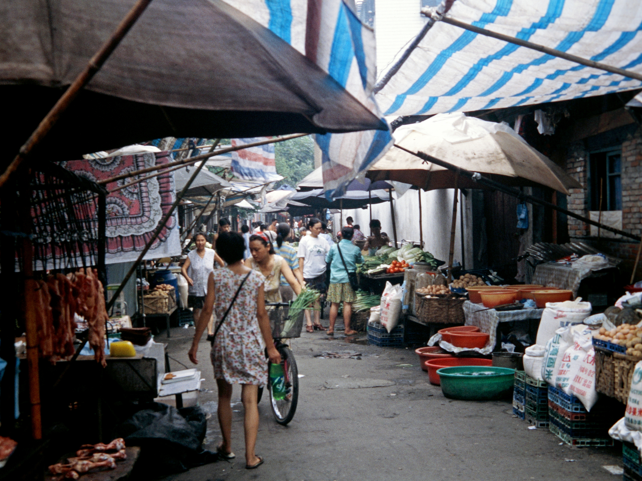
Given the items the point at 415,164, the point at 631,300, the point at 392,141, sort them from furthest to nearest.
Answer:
the point at 415,164, the point at 631,300, the point at 392,141

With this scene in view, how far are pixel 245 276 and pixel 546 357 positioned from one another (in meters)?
2.94

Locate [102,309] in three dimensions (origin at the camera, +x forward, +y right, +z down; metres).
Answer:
(4.78, -1.70, 0.53)

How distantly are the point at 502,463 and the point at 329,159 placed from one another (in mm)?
2920

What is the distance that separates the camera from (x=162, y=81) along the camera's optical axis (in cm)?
276

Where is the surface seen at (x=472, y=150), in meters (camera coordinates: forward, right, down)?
(8.17, 2.04, -1.21)

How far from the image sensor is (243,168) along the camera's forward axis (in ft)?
33.2

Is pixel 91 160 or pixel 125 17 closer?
pixel 125 17

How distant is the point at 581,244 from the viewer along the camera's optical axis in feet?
30.6

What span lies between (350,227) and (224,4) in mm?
9910

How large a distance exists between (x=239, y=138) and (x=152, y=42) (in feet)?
4.07

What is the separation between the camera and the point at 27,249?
3.63 m

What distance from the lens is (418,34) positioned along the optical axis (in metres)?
5.05

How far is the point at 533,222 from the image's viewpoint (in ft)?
35.7

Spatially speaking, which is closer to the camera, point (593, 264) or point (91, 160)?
point (91, 160)

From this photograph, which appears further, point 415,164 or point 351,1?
point 415,164

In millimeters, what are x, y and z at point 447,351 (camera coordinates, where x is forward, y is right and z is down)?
(8331, 1733, 1526)

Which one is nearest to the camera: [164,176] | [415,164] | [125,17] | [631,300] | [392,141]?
[125,17]

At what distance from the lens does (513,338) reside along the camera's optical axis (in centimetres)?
805

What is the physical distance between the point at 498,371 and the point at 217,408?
335 centimetres

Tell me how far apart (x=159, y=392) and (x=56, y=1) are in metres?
4.29

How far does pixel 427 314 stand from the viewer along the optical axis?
936cm

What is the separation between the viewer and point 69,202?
4.53m
